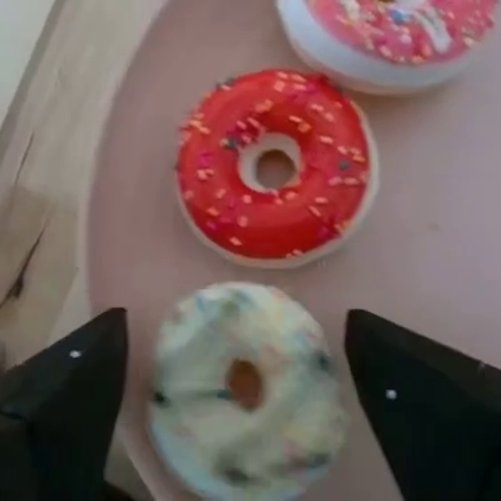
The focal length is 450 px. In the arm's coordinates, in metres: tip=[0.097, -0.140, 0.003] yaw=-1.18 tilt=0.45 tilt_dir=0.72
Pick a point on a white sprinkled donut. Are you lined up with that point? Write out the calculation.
White sprinkled donut: at (244, 390)
Where the gripper would land: (240, 333)
Error right in the picture: about 0.002 m
Error up in the picture: about -0.011 m
Picture right, in the arm's axes = (cos(yaw), sin(yaw)) = (cos(-1.18), sin(-1.18)) = (0.381, -0.925)
Picture up, in the arm's axes = (-sin(yaw), cos(yaw)) = (0.925, 0.381)
Move = error right * picture right + error up * picture up = 0.002 * (0.381, -0.925) + (-0.011) * (0.925, 0.381) = (-0.009, -0.006) m
Goal = tip + move = (0.097, -0.140) + (-0.009, -0.006) = (0.088, -0.146) m
Length of the move = sqrt((-0.009)^2 + (-0.006)^2) = 0.011 m
Lined up (within 0.02 m)? 0.011 < 0.02, so yes
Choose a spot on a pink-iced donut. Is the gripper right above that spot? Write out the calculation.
Pink-iced donut: at (393, 34)
Where the gripper would land: (240, 333)
Error right in the picture: about 0.035 m
Error up in the picture: about 0.068 m
Picture right, in the arm's axes = (cos(yaw), sin(yaw)) = (cos(-1.18), sin(-1.18)) = (0.381, -0.925)
Picture up, in the arm's axes = (-sin(yaw), cos(yaw)) = (0.925, 0.381)
Move = error right * picture right + error up * picture up = 0.035 * (0.381, -0.925) + 0.068 * (0.925, 0.381) = (0.076, -0.006) m
Goal = tip + move = (0.097, -0.140) + (0.076, -0.006) = (0.173, -0.146) m
Length of the move = sqrt(0.076^2 + (-0.006)^2) = 0.076 m
Lined up (within 0.02 m)? 0.076 >= 0.02, so no
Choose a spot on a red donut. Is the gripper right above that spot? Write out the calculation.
Red donut: at (277, 164)
Where the gripper would land: (240, 333)
Error right in the picture: about 0.009 m
Error up in the picture: about 0.041 m
Picture right, in the arm's axes = (cos(yaw), sin(yaw)) = (cos(-1.18), sin(-1.18)) = (0.381, -0.925)
Picture up, in the arm's axes = (-sin(yaw), cos(yaw)) = (0.925, 0.381)
Move = error right * picture right + error up * picture up = 0.009 * (0.381, -0.925) + 0.041 * (0.925, 0.381) = (0.041, 0.007) m
Goal = tip + move = (0.097, -0.140) + (0.041, 0.007) = (0.138, -0.133) m
Length of the move = sqrt(0.041^2 + 0.007^2) = 0.042 m
Lined up (within 0.02 m)? 0.042 >= 0.02, so no
